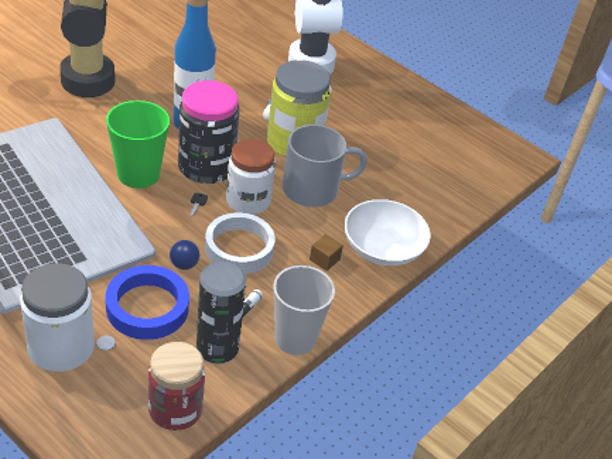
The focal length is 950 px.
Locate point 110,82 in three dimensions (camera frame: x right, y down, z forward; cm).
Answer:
(-30.8, -23.2, 150.3)

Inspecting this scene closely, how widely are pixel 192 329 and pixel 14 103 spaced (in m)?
0.521

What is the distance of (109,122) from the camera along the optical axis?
131.5 centimetres

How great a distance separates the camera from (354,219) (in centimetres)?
134.1

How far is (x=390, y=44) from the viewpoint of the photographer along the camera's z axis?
9.612 ft

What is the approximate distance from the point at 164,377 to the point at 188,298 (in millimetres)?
191

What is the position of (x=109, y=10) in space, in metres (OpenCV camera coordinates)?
(-0.346, -0.385, 1.678)

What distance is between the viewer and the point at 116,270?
1.241 m

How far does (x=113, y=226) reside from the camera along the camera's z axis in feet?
4.221

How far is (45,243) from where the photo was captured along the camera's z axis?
1249mm

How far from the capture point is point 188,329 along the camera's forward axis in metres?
1.191

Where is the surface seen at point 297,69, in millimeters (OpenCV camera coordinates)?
(-13, -234, 1397)

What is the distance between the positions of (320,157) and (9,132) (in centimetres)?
46.0

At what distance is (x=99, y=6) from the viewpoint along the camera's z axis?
1.412 m

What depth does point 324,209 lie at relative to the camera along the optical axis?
137.8 centimetres
